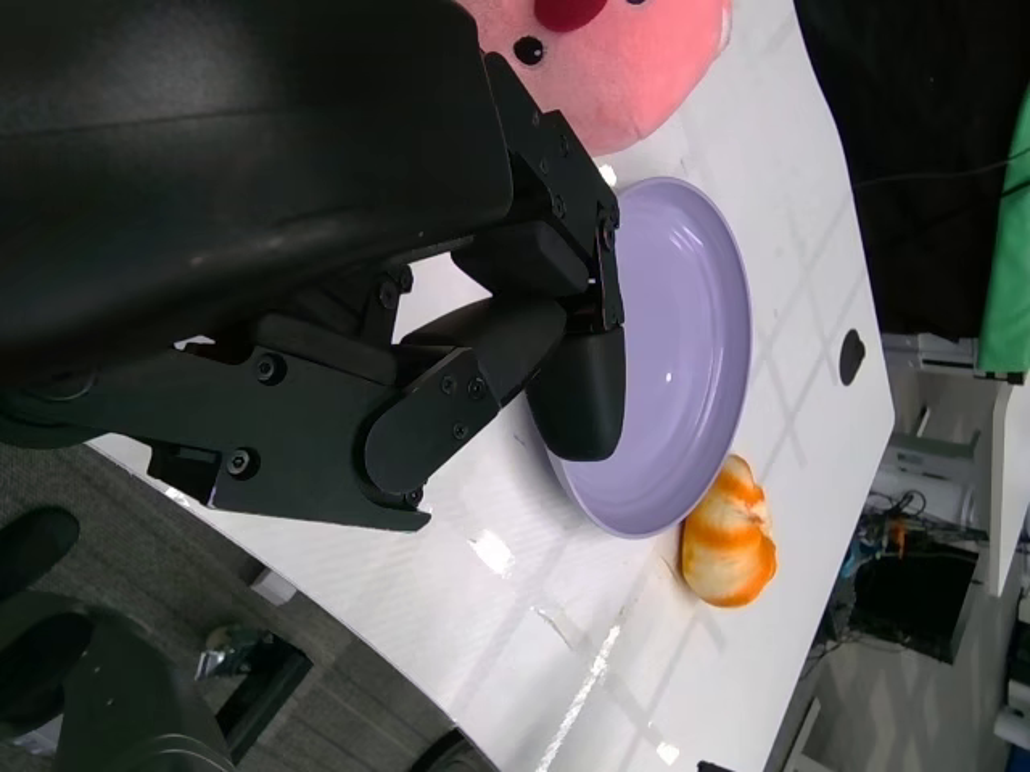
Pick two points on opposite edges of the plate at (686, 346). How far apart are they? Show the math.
Real size ≈ 19.8 cm
Edges: (618, 535), (708, 200)
Size in the image = √((708 - 618)² + (535 - 200)²) = 347 px
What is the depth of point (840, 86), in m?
0.826
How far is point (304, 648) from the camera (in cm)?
102.4
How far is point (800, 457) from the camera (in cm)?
60.1
